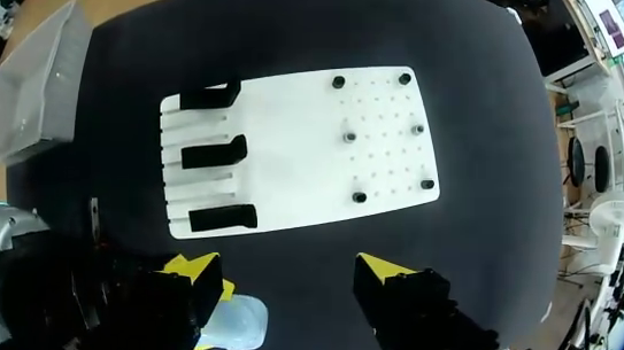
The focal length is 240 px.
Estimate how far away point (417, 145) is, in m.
0.245
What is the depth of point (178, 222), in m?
0.232
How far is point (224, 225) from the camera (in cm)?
21.2
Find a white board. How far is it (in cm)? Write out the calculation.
Location: (301, 173)
Opposite edges: (285, 74), (306, 224)
Apparent size = sqrt((306 - 285)^2 + (224 - 74)^2) = 151 px
True size: about 15.8 cm
Depth = focal length * true size / apparent size = 240 * 15.8 / 151 = 25.1 cm
